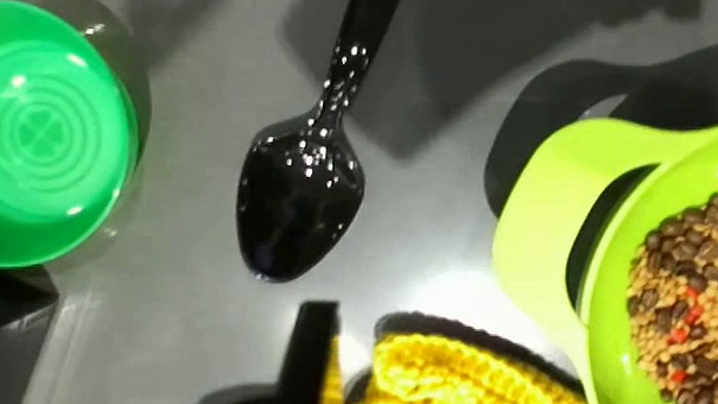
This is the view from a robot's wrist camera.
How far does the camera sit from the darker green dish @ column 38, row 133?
45.0 centimeters
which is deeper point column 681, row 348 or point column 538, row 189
point column 681, row 348
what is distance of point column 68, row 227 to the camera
43.9 centimeters
